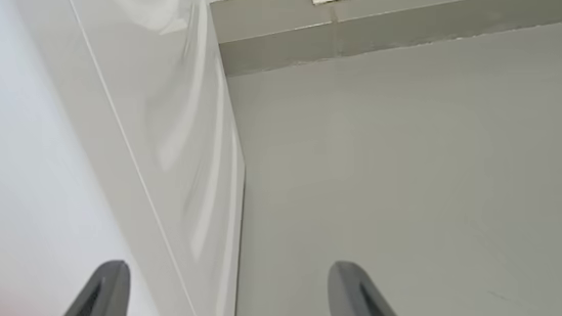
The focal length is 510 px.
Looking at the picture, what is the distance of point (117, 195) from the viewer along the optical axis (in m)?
0.27

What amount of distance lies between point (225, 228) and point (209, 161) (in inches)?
3.65

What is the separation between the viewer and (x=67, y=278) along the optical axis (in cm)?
29.0

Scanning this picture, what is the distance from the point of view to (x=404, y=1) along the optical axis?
1087mm

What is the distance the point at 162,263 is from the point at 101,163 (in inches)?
3.94

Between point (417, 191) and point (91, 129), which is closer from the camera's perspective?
point (91, 129)

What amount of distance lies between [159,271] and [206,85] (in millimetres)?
299

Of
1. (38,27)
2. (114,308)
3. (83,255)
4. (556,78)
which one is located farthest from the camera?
(556,78)

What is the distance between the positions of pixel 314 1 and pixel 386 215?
61.0cm

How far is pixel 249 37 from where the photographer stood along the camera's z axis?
107.1 cm

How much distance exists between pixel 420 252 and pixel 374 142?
247mm

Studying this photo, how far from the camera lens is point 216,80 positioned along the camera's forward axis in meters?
0.64

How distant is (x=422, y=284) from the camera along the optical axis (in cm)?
58.1

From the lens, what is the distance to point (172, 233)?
36.2cm

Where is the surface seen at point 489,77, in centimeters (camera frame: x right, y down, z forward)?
(35.1, -13.3, 94.5)

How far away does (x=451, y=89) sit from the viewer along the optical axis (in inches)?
36.69

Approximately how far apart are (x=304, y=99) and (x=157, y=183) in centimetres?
65.3

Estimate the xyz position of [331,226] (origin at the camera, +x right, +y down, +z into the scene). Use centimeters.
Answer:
(6.5, 9.3, 68.2)

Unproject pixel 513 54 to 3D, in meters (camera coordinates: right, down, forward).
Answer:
(0.409, -0.179, 0.998)

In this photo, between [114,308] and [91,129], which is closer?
[114,308]

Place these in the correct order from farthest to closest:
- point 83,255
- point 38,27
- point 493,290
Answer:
point 493,290 > point 83,255 > point 38,27

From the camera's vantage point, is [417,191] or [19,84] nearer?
[19,84]

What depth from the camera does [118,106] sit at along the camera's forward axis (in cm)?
28.8
